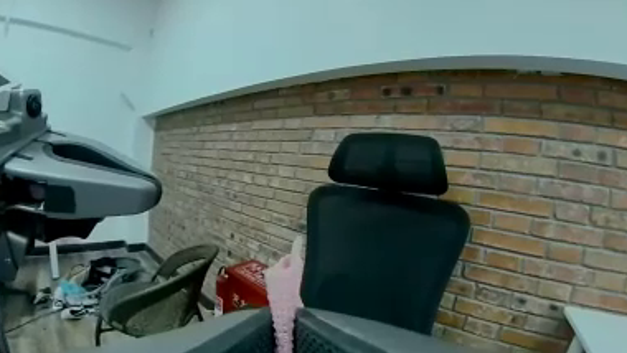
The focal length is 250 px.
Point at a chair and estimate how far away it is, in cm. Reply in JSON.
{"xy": [381, 228], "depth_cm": 87.8}
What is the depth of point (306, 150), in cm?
131.2
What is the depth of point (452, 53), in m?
0.709
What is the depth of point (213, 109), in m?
1.980
